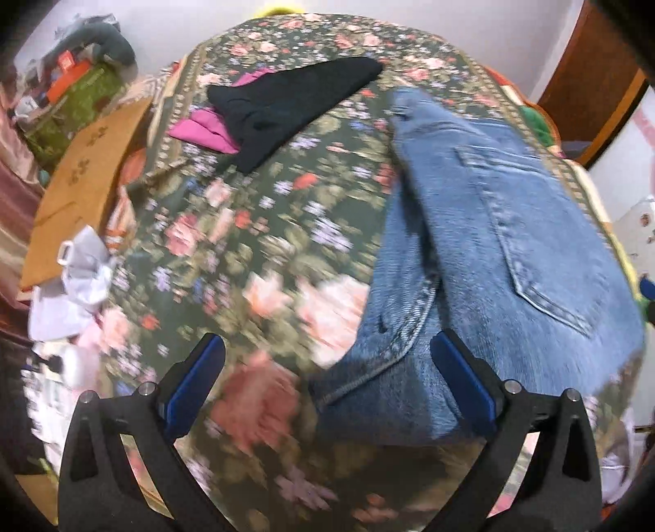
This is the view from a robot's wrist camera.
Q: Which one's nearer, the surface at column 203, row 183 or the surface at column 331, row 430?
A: the surface at column 331, row 430
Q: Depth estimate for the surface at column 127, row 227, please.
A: approx. 33.4 centimeters
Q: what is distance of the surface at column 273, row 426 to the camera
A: approx. 10.5 centimeters
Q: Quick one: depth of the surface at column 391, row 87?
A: approx. 30.6 centimeters
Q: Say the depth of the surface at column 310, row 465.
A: approx. 9.0 centimeters
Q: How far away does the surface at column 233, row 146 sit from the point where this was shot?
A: approx. 32.2 centimeters
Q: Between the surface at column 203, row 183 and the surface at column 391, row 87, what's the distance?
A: approx. 30.8 centimeters
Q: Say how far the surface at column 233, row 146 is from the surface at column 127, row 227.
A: approx. 24.2 centimeters
